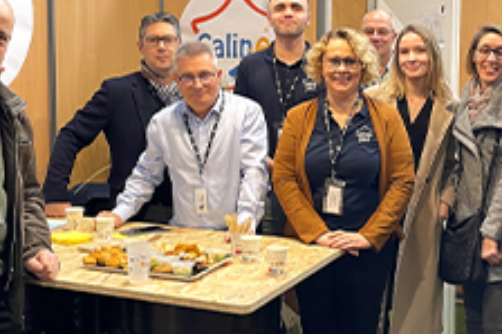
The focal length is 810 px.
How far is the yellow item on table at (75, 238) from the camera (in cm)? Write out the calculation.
Edges: (50, 238), (93, 238)
Physical size: about 16.3 cm
Apparent size = 93 - 50 = 43 px
Depth = focal length * physical size / apparent size = 810 * 16.3 / 43 = 307.0 cm
